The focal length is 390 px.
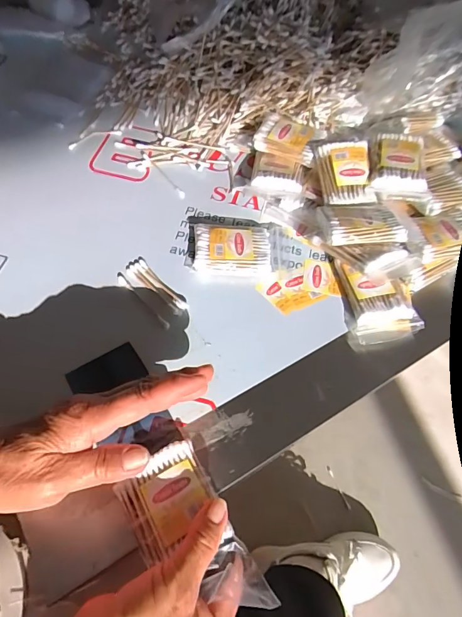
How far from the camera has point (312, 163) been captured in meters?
0.441

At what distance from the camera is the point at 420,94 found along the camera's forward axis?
1.611ft

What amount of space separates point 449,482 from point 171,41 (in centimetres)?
87.5

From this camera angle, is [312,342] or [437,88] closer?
[312,342]

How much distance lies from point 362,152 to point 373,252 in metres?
0.120

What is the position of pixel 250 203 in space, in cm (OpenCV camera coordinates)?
(2.1, -11.8, 44.0)

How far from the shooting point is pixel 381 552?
0.642 metres

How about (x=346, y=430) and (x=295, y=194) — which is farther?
(x=346, y=430)

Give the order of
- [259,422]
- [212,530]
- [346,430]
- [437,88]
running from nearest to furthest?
[212,530], [259,422], [437,88], [346,430]

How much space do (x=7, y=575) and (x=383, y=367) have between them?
66.8 centimetres

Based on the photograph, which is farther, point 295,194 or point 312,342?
point 295,194

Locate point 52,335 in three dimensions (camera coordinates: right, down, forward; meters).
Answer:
(-0.164, 0.025, 0.360)

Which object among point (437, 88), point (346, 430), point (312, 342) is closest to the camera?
point (312, 342)

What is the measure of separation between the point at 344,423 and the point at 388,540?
20.9 centimetres

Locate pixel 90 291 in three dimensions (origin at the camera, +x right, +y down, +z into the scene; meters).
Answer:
(-0.134, -0.016, 0.374)

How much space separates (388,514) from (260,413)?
553 millimetres

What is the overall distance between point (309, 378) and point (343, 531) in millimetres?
493

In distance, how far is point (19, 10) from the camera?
568 millimetres

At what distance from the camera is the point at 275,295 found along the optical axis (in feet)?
1.271

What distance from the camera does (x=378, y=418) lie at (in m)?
0.791

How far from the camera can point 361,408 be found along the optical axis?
2.564ft

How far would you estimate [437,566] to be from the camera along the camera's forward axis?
69.1 centimetres

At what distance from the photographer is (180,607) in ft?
0.736
